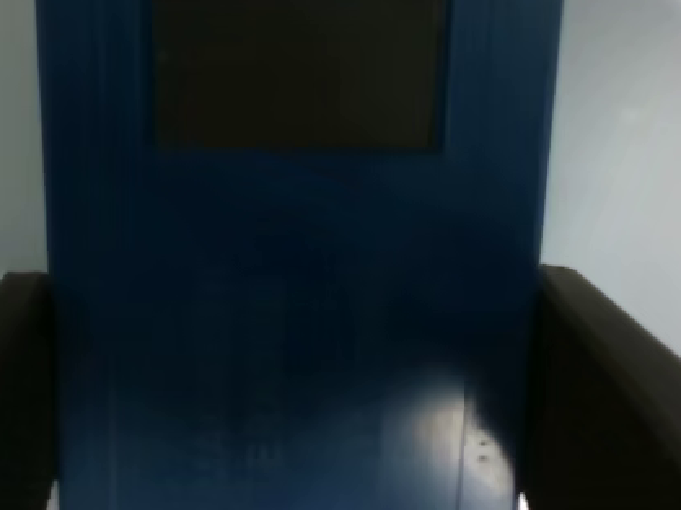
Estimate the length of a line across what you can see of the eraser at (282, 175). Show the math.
True size ≈ 5.3 cm
Edge pixels: (44, 175), (544, 175)
Size in pixels = 544 - 44 = 500 px
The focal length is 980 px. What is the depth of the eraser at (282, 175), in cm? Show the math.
Distance from the camera = focal length · true size / size in pixels = 980 · 5.3 / 500 = 10.4 cm
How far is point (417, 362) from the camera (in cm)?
10.8
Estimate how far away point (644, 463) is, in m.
0.087
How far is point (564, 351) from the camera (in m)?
0.103
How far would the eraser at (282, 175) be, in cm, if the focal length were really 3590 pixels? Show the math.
Distance from the camera = focal length · true size / size in pixels = 3590 · 5.3 / 500 = 38.1 cm
